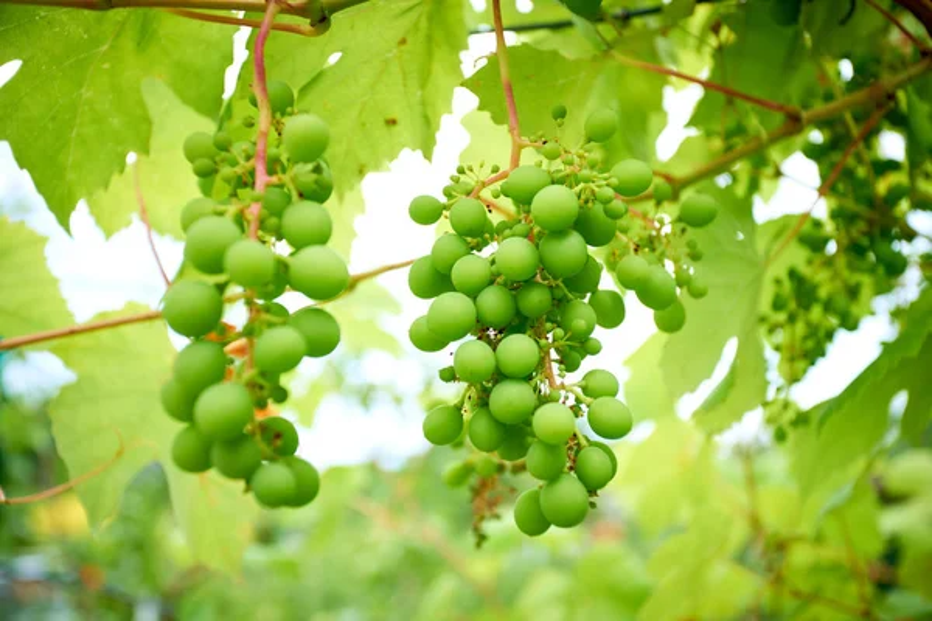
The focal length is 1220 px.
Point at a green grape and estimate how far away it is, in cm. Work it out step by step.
Position in the image: (191, 308)
Edge pixels: (162, 305), (222, 311)
Apparent size = √((222 − 162)² + (311 − 305)²) = 60 px
True size ≈ 1.4 cm
Distance from the camera = focal length × true size / apparent size = 1220 × 1.4 / 60 = 28.5 cm
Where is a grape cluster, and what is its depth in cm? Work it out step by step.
Position in the image: (255, 278)
Edge pixels: (236, 477), (274, 83)
Apparent size = √((274 − 236)² + (477 − 83)²) = 396 px
True size ≈ 9.3 cm
Distance from the camera = focal length × true size / apparent size = 1220 × 9.3 / 396 = 28.7 cm
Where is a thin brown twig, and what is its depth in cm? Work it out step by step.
Position in the image: (830, 180)
Edge pixels: (766, 266), (884, 106)
Apparent size = √((884 − 766)² + (266 − 106)²) = 199 px
True size ≈ 7.1 cm
Distance from the camera = focal length × true size / apparent size = 1220 × 7.1 / 199 = 43.5 cm
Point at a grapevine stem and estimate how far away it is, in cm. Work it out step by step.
Position in the image: (707, 84)
Edge pixels: (611, 55), (800, 114)
Apparent size = √((800 − 611)² + (114 − 55)²) = 198 px
True size ≈ 6.8 cm
Distance from the camera = focal length × true size / apparent size = 1220 × 6.8 / 198 = 41.9 cm
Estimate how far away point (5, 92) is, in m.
0.38
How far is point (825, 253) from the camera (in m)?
0.47
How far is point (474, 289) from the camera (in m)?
0.30
